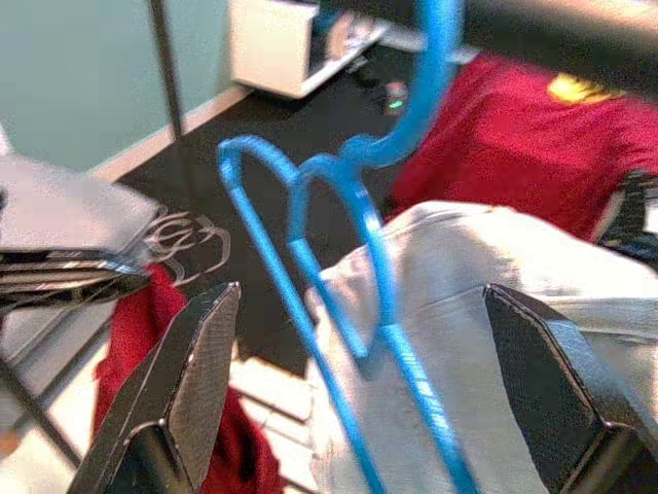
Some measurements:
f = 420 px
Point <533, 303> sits 0.096 m from the camera.
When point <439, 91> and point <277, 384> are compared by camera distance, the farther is point <277, 384>.
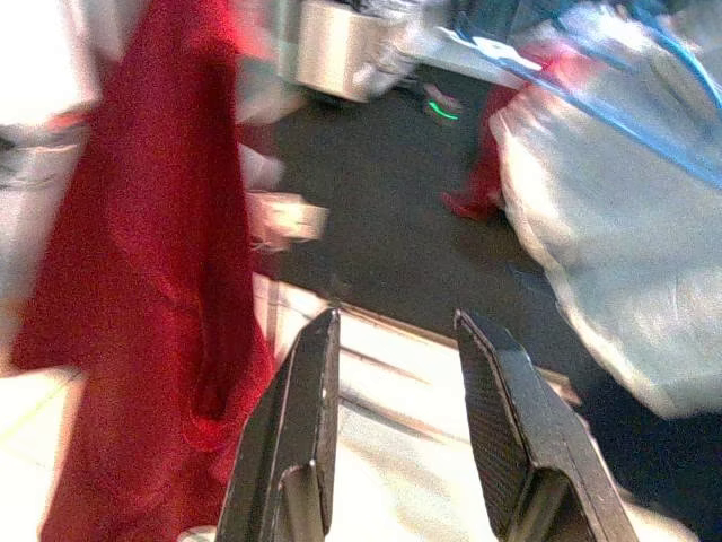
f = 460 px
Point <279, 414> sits 0.077 m from the camera.
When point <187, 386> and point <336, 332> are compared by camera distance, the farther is point <187, 386>.
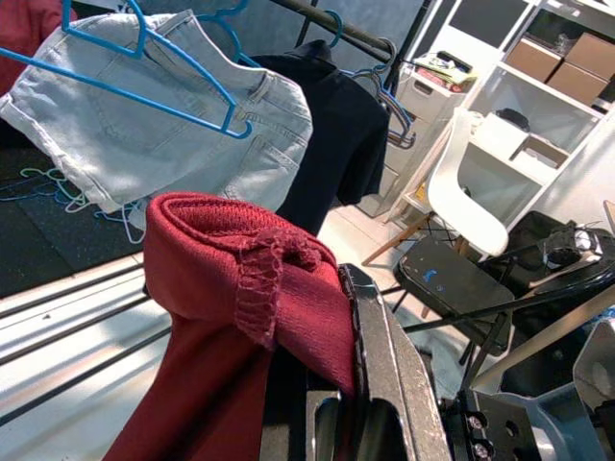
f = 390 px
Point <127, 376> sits 0.946 m from the camera.
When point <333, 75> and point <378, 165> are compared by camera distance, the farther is point <378, 165>.
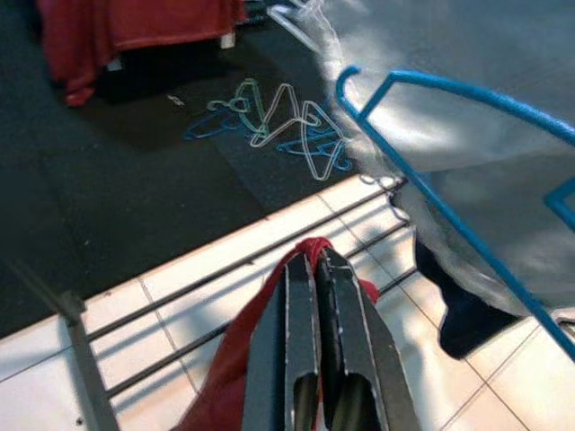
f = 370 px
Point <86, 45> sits 1.121 m from the camera.
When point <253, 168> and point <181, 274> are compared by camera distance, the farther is point <253, 168>.
